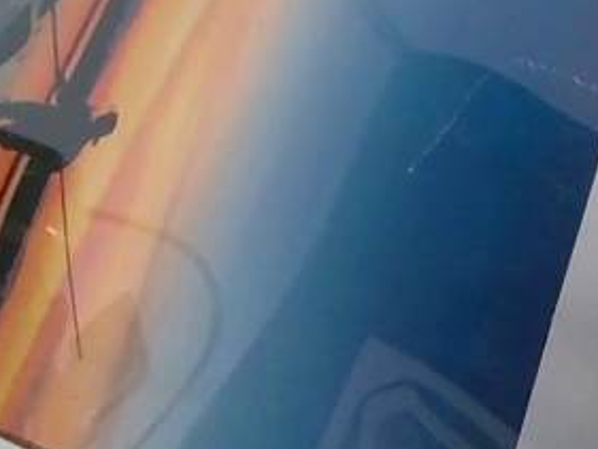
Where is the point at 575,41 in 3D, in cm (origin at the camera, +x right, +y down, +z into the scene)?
(5.6, -3.7, 16.3)

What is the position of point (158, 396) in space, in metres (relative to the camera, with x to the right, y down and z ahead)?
(-0.031, 0.038, 0.191)

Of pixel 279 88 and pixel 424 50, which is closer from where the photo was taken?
pixel 424 50

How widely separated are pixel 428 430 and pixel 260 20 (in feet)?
0.38

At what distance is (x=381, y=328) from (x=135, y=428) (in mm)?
64

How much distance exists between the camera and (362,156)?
7.22 inches

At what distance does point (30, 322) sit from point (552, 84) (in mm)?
143

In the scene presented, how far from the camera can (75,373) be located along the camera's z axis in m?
0.21

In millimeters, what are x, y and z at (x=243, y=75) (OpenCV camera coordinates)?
(-13, -37, 214)

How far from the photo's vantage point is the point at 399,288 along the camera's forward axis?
16.6cm

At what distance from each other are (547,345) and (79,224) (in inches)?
5.18

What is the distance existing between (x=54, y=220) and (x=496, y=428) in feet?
0.45

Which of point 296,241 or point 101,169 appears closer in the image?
point 296,241

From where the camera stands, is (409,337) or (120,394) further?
(120,394)

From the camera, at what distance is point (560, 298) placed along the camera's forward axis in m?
0.14

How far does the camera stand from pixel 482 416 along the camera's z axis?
0.15 metres

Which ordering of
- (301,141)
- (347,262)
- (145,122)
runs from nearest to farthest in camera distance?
(347,262) → (301,141) → (145,122)

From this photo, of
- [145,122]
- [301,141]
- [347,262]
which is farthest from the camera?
[145,122]

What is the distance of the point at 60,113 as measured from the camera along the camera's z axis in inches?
9.82

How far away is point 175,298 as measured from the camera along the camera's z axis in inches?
7.84

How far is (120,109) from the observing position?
235mm

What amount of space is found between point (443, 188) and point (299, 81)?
0.05 m

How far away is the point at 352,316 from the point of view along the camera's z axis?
170 mm
